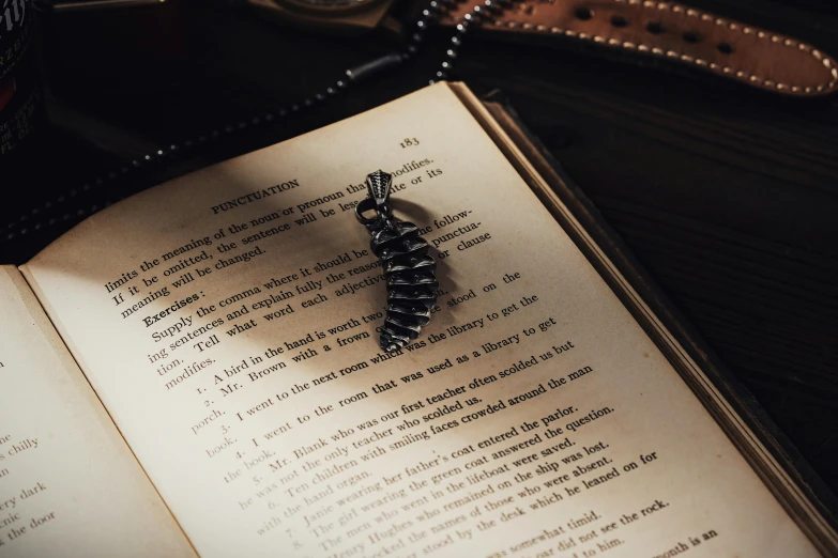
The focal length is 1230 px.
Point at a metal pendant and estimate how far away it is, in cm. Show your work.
Position in the image: (398, 264)
Edges: (379, 170), (413, 339)
Span in pixels = √((413 − 379)² + (339 − 170)²) = 172 px
Real span ≈ 4.6 cm
Depth = focal length × real span ÷ span in pixels = 1230 × 4.6 ÷ 172 = 32.9 cm
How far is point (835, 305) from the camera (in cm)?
34.5
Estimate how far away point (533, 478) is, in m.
0.30
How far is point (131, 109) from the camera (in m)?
0.38
